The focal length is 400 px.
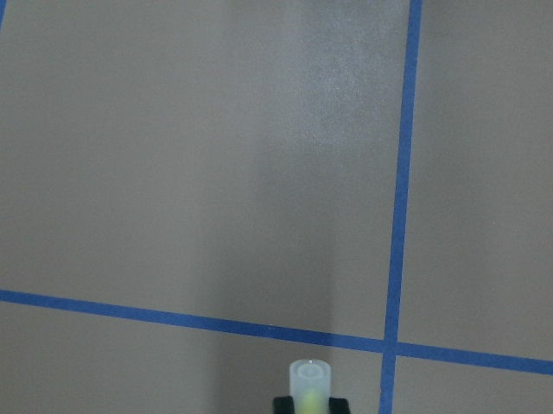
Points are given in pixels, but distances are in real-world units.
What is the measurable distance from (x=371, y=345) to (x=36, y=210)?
314mm

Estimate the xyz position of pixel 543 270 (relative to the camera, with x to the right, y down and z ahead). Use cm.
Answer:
(20.3, 5.0, 30.2)

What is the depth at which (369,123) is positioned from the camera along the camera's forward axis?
334mm

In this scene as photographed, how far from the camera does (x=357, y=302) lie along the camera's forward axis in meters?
0.316

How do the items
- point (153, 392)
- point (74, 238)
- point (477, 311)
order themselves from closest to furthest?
point (477, 311), point (153, 392), point (74, 238)

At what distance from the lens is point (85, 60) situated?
1.228ft

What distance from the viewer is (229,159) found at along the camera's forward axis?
0.345 metres

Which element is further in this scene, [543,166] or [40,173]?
[40,173]

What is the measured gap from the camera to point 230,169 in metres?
0.343

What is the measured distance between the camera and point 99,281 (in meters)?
0.345

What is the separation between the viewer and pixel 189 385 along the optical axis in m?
0.324

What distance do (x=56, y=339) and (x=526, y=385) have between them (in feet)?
1.243

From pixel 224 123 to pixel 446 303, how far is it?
23.4cm

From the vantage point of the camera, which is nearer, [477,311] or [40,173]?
[477,311]

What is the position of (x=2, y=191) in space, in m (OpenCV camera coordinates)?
(-0.254, -0.013, 0.368)

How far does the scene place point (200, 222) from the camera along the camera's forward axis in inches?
13.41

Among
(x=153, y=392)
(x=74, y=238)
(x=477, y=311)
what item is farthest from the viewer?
(x=74, y=238)

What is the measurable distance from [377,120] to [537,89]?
0.129m

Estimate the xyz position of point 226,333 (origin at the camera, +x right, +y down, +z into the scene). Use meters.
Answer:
(-0.041, 0.105, 0.326)

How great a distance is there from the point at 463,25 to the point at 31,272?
0.431 meters

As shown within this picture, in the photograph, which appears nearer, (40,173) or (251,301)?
(251,301)

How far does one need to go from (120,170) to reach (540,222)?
0.349 meters

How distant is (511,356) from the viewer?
297 millimetres
